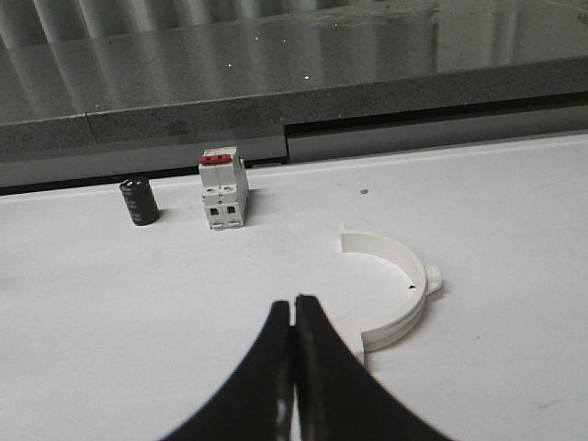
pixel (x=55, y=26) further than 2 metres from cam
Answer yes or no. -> No.
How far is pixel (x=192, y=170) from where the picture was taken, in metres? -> 0.586 metres.
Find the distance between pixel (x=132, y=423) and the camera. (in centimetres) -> 29.1 centimetres.
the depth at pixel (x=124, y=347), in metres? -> 0.347 metres.
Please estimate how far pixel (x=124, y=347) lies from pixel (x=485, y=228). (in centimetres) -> 32.6 centimetres.
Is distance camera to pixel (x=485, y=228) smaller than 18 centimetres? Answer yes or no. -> No.
